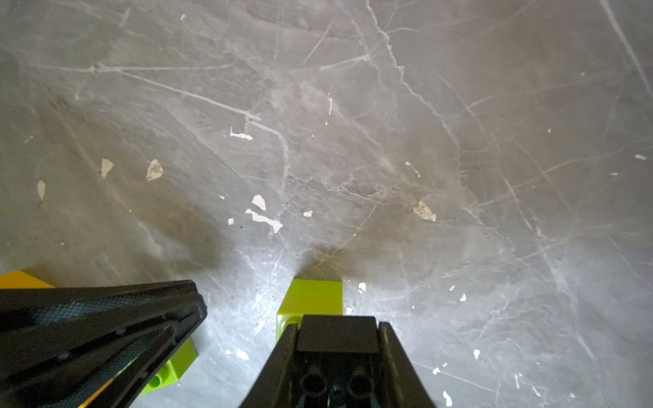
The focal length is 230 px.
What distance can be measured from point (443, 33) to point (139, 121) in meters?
0.191

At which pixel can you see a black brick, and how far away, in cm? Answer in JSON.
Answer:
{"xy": [335, 335], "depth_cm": 8.1}

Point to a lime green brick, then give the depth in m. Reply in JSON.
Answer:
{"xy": [311, 300], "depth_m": 0.123}

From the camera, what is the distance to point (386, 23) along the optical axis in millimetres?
137

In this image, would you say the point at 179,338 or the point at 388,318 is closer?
the point at 179,338

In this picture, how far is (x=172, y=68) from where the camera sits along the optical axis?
13.8 centimetres

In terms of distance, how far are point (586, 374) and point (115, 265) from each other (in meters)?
0.319

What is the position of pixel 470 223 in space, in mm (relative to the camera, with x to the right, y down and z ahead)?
(87, 11, 146)

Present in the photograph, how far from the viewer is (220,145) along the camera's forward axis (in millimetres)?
142

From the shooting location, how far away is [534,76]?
139mm

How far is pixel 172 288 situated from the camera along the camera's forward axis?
11.6cm

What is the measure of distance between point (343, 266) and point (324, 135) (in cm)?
7.8

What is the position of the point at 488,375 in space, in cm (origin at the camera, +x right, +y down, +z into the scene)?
(10.4, 10.7, 15.4)

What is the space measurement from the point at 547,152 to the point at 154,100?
0.800 ft

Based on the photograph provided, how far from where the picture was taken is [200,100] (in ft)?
0.458

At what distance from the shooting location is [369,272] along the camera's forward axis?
148 millimetres

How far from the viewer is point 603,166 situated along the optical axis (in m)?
0.143

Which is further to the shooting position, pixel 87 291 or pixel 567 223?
pixel 567 223
